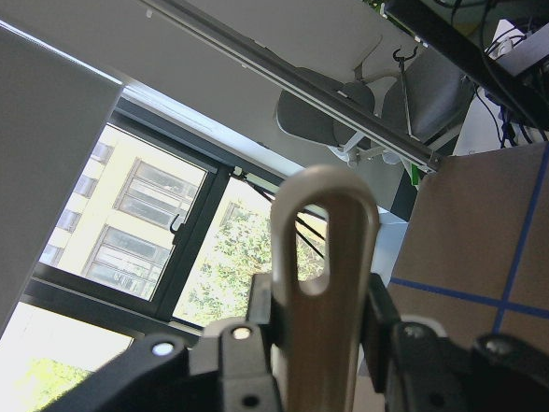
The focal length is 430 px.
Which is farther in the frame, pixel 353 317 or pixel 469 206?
pixel 469 206

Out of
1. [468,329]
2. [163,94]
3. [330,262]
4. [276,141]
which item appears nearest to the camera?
[330,262]

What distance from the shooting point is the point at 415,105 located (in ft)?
6.126

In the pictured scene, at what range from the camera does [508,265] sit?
59.0 centimetres

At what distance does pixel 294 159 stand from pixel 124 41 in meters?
0.888

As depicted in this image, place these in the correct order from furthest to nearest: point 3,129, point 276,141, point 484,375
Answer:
point 276,141
point 3,129
point 484,375

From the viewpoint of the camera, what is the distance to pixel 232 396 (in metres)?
0.085

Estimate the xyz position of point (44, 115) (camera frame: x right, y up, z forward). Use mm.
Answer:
(-812, 320, 1533)

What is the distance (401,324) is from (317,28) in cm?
206.8

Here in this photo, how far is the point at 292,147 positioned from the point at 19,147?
112.3 centimetres

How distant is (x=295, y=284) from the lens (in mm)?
133

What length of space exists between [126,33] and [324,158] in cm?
103.5

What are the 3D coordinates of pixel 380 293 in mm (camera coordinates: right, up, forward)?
(34, -28, 137)

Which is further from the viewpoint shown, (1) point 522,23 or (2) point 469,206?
(1) point 522,23

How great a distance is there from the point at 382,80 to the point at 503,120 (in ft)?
4.656

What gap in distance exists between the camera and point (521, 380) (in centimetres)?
9.2

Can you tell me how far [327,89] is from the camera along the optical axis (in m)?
0.756

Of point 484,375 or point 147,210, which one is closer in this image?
point 484,375

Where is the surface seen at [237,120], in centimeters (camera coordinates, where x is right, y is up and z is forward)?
(-16.7, 39.0, 195.5)

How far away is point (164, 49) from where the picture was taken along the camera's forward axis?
1799 millimetres

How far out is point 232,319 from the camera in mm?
122

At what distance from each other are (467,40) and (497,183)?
0.231 m

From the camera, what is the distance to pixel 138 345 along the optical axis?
0.102m
